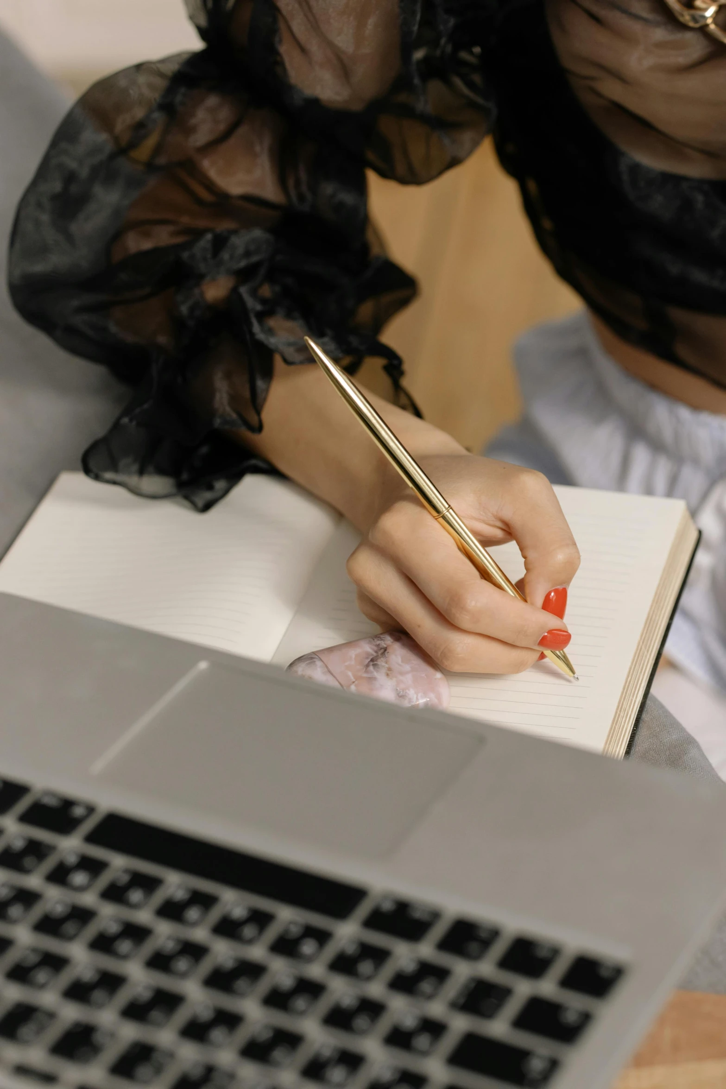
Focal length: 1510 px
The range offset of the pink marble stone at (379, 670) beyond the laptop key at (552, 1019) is 140 mm.
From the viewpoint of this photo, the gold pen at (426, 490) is 491 mm away.
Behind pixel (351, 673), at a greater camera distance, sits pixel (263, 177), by 118 mm.
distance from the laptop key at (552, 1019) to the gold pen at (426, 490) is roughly 191 mm
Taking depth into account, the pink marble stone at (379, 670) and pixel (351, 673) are 10 mm apart.
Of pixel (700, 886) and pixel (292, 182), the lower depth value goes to pixel (700, 886).
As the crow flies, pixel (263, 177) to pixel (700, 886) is 351 mm.
